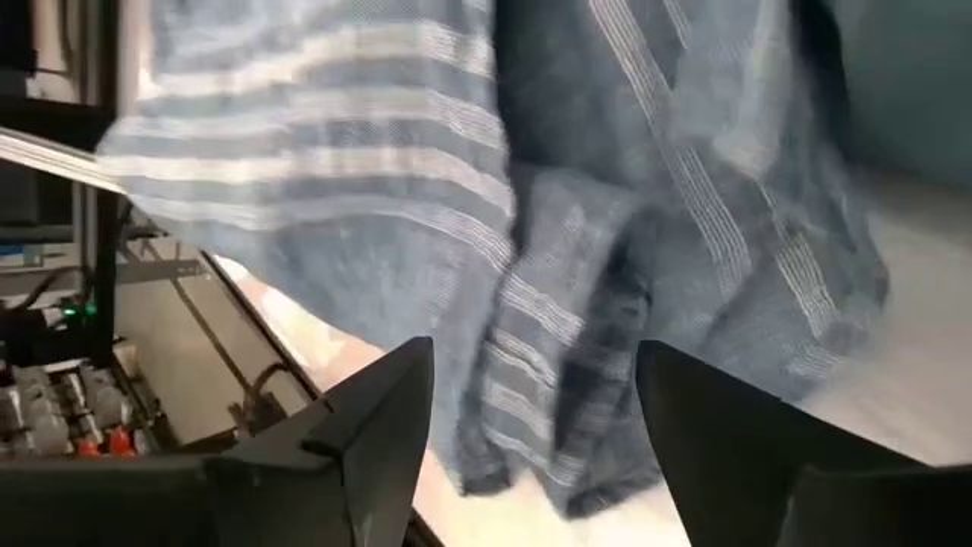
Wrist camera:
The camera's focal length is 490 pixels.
[request] Where do I need to move, side to side and up and down, to be pointing at the cloth at (508, 210) in centimeters? Return JSON. Positive means right and down.
[reply] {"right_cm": -0.6, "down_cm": -2.9}
[request] how far in front of the tool tip is the cloth at (508, 210), along the approach
[centimeters] Return JSON.
[reply] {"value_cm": 2.1}
